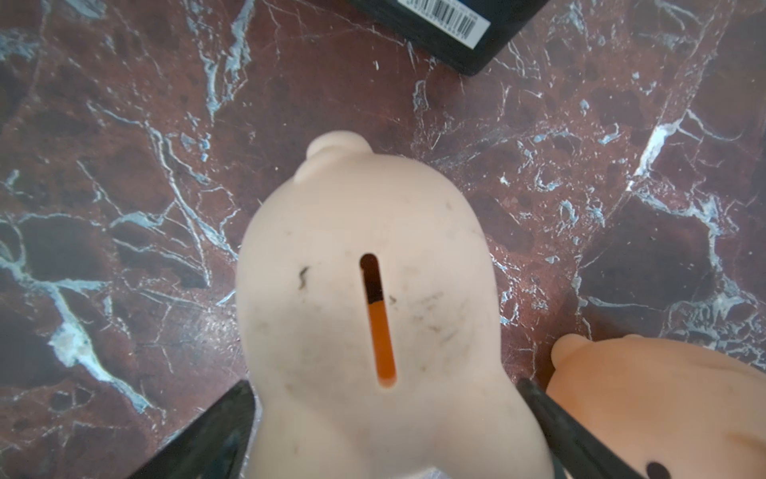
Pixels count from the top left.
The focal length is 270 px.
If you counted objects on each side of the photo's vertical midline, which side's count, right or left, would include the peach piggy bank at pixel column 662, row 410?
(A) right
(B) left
A
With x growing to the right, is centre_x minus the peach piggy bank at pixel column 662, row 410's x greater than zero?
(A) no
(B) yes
A
